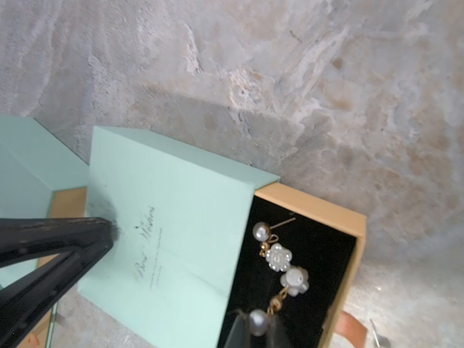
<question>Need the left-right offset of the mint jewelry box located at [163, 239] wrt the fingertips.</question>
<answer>Left 4.7 cm</answer>
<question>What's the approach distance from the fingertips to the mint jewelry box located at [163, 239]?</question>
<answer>3.6 cm</answer>
